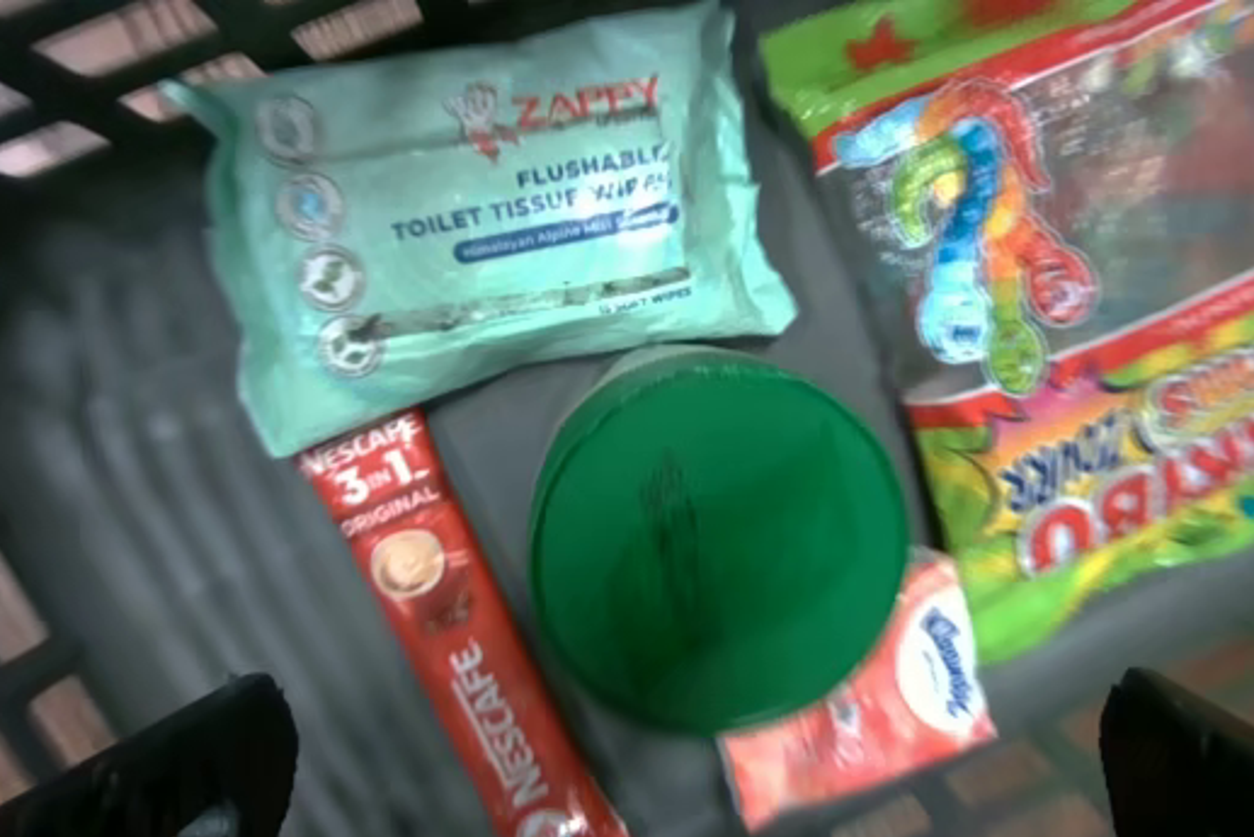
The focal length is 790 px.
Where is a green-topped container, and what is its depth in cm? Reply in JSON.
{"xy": [719, 508], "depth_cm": 12.9}
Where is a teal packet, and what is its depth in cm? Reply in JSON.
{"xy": [483, 202], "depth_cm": 16.9}
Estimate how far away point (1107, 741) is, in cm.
9.2
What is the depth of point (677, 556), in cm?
12.9
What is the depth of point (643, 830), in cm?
22.2
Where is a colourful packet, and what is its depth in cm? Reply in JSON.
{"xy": [903, 716], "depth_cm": 20.1}
